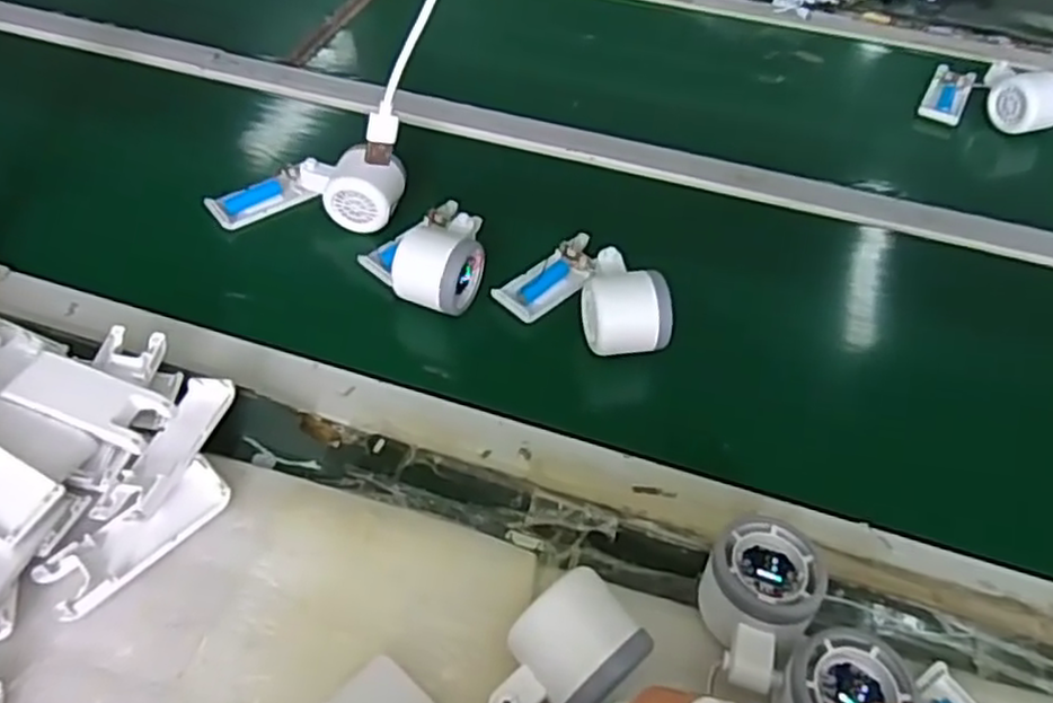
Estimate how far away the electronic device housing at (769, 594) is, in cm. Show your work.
Edge pixels: (798, 530), (717, 668)
True span ~ 8.7 cm
Span in the image = sqrt((798 - 717)**2 + (668 - 530)**2) = 160 px
Focal length ~ 780 px
Distance from the camera = focal length * true span / span in the image = 780 * 8.7 / 160 = 42.4 cm
